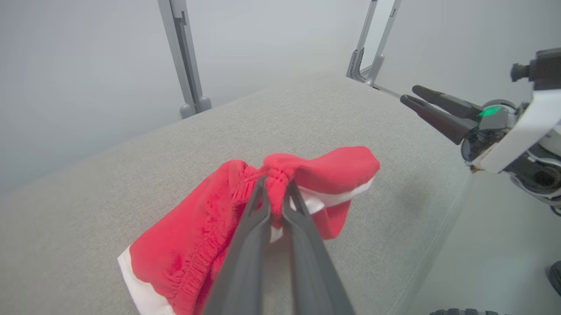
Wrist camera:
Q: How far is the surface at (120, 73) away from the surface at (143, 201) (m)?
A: 0.44m
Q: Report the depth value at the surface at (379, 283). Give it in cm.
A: 27cm
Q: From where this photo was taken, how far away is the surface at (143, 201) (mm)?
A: 307mm
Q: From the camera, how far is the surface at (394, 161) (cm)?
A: 40cm
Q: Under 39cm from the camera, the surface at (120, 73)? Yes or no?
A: no
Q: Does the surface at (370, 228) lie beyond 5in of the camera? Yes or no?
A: yes
